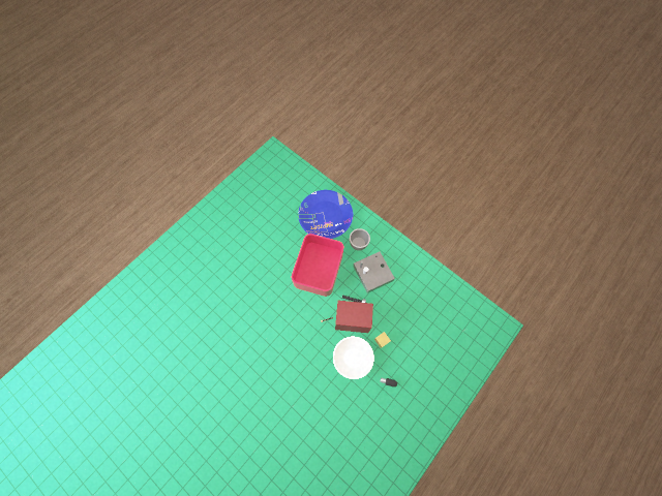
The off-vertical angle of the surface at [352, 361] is 90°.
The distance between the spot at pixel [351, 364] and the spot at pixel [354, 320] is 0.12 m.
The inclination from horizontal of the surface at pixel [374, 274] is 0°.
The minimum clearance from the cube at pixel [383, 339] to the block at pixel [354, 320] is 0.02 m.
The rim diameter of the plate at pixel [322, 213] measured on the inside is 0.14 m.
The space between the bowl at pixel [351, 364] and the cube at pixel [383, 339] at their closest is 0.02 m.
